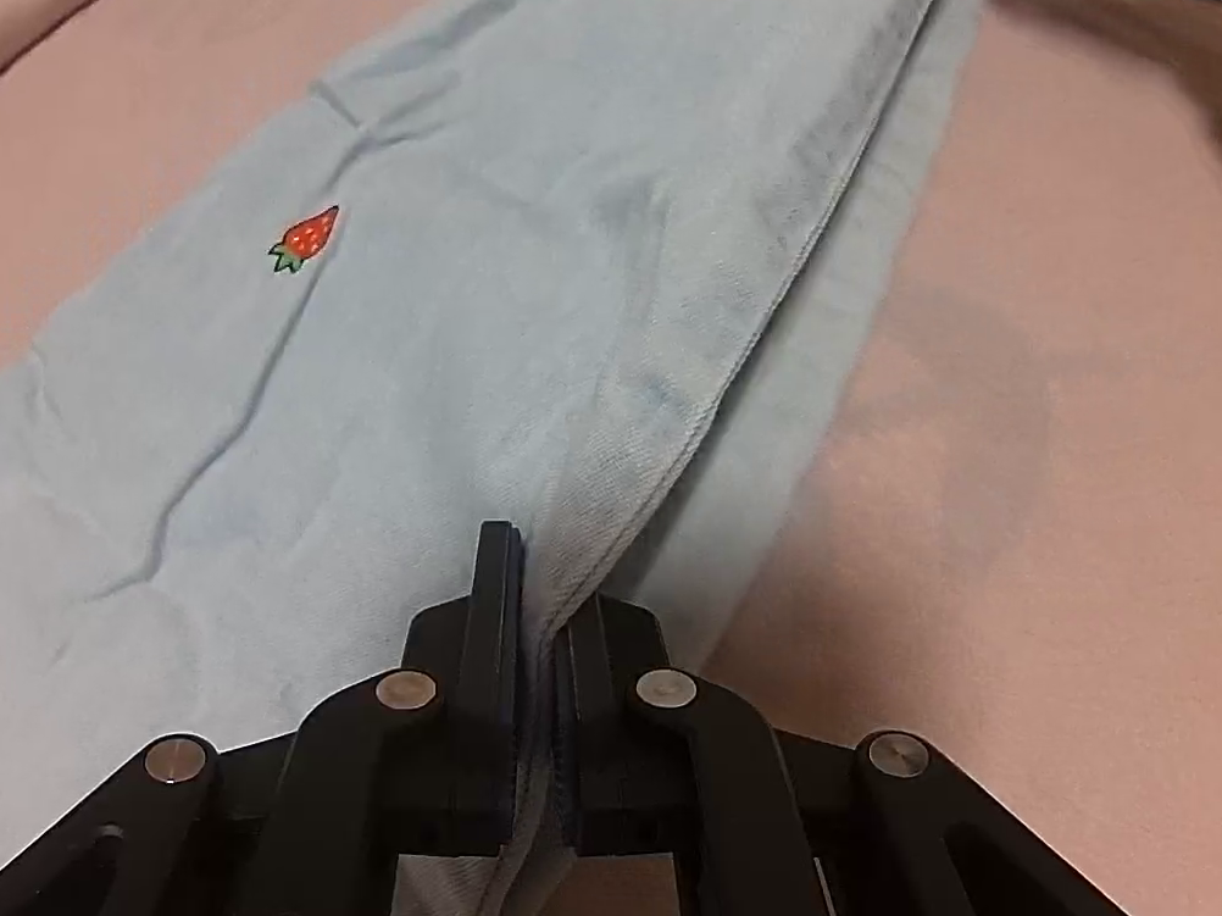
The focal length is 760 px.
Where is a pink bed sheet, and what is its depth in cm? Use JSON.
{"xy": [1103, 534], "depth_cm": 11.5}
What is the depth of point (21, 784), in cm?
11.6
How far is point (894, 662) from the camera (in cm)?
11.4
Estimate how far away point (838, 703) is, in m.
0.113
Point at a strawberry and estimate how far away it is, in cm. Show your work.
Pixel: (304, 243)
Edges: (274, 267), (338, 210)
Span in the image = sqrt((338 - 274)^2 + (267 - 210)^2) = 86 px
Actual span ≈ 2.2 cm
Distance = focal length * actual span / span in the image = 760 * 2.2 / 86 = 19.4 cm
